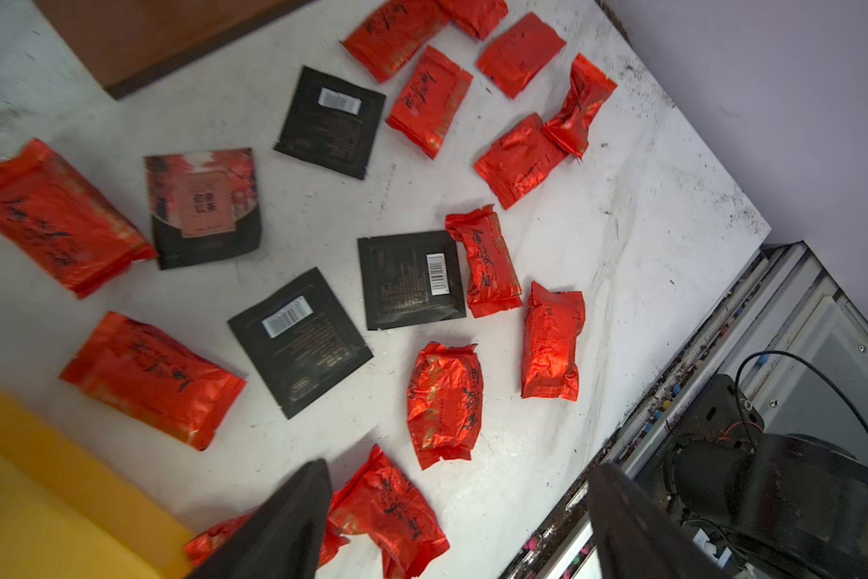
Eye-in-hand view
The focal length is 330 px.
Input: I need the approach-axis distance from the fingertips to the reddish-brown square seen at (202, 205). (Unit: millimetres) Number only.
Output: 210
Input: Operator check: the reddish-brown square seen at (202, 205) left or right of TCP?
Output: left
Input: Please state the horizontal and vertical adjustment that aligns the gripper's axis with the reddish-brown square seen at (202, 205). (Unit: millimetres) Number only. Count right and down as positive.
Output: [-213, -25]
